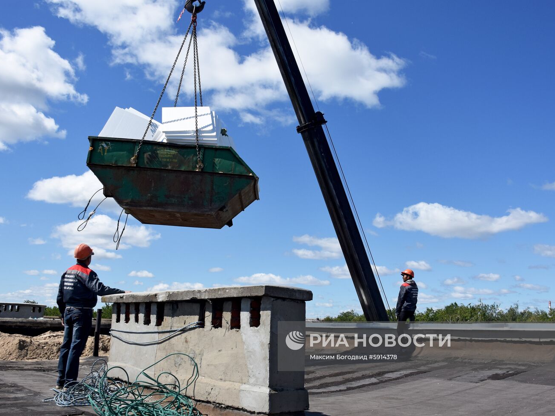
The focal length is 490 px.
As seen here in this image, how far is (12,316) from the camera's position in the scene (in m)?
20.4

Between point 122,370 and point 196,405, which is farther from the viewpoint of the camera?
point 122,370

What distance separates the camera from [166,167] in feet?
22.5

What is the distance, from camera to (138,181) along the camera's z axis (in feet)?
22.6

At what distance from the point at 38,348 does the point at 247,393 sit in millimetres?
10489

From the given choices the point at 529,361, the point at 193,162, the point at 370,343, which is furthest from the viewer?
the point at 370,343

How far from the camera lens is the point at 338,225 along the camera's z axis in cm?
1109

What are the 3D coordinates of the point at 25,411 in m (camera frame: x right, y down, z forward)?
(-2.21, 1.78, 4.31)

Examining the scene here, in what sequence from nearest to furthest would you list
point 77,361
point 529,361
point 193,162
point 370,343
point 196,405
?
point 196,405, point 77,361, point 193,162, point 529,361, point 370,343

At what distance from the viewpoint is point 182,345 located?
484 cm

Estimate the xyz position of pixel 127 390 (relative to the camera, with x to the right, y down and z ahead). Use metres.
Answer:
(-1.54, 1.88, 5.07)

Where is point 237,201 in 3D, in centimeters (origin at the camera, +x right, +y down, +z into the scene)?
(-58, -10, 710)

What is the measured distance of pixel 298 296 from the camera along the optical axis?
407cm

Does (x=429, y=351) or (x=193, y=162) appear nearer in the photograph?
(x=193, y=162)

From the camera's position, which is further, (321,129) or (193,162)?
(321,129)

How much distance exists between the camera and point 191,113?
23.8ft

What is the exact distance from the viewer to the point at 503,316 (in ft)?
46.2

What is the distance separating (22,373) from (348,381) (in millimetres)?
5212

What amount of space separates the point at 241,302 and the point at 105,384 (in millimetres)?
2418

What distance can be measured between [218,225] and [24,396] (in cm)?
336

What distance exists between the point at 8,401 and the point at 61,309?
1.39m

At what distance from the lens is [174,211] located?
690 centimetres

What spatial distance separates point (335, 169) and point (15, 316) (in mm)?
16297
